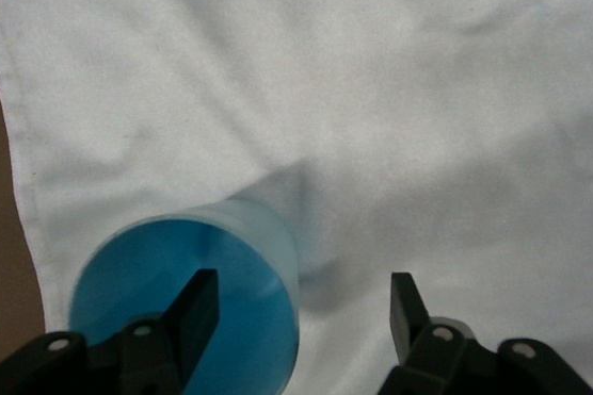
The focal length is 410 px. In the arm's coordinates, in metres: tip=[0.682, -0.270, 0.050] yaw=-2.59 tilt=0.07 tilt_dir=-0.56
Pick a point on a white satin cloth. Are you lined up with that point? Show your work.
White satin cloth: at (425, 67)
Where the gripper would land: (303, 299)
Gap right in the picture ≈ 0.059 m
Gap up in the picture ≈ 0.099 m
Picture right, in the arm's axes = (cos(yaw), sin(yaw)) = (cos(-2.59), sin(-2.59)) = (-0.852, -0.524)
Picture up, in the arm's axes = (-sin(yaw), cos(yaw)) = (0.524, -0.852)
Move = gap right * picture right + gap up * picture up = 0.059 * (-0.852, -0.524) + 0.099 * (0.524, -0.852) = (0.002, -0.115) m
New position = tip + move = (0.682, -0.270) + (0.002, -0.115) = (0.684, -0.385) m
Distance to move = sqrt(0.002^2 + (-0.115)^2) = 0.115 m
Lined up (within 0.02 m)? 0.115 >= 0.02, so no
